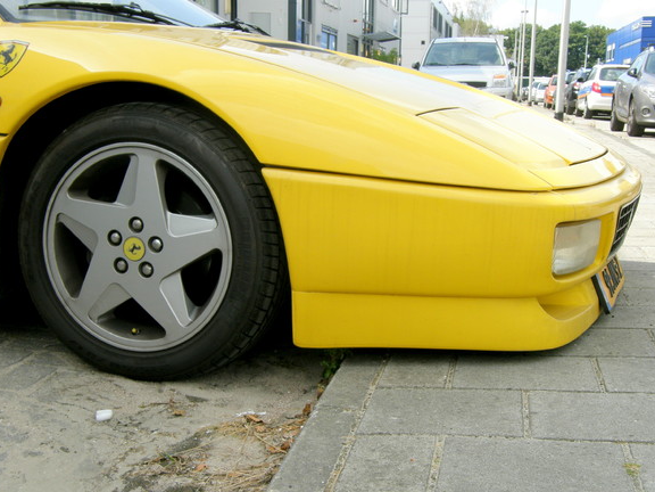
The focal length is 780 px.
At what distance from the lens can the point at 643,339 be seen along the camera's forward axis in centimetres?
242

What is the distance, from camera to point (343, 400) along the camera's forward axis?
6.75 feet

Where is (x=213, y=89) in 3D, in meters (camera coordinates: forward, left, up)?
(2.18, 0.32, 0.44)

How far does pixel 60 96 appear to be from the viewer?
2315mm

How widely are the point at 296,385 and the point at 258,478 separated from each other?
0.61 m

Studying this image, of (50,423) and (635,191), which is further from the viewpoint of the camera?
(635,191)

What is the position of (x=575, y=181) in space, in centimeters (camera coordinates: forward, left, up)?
(218, -69, 18)

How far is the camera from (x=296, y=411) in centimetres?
226

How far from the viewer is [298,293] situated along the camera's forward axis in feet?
7.16

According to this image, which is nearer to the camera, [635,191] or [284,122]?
[284,122]

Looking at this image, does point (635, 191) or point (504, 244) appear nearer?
point (504, 244)

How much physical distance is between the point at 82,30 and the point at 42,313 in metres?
0.88

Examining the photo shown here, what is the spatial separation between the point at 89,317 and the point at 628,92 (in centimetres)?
1335

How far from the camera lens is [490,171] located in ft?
6.75

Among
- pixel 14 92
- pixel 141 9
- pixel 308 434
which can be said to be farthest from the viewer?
pixel 141 9

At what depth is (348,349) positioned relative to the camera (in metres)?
2.39

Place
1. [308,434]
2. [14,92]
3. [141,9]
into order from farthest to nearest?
1. [141,9]
2. [14,92]
3. [308,434]

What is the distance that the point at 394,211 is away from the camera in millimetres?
2067

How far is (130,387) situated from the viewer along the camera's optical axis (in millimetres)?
2362

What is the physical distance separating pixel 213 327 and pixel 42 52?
3.14 ft

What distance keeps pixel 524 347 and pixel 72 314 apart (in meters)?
1.35

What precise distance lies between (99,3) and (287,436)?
1.72m

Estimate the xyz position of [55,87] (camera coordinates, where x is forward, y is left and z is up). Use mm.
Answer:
(2278, 790, 460)
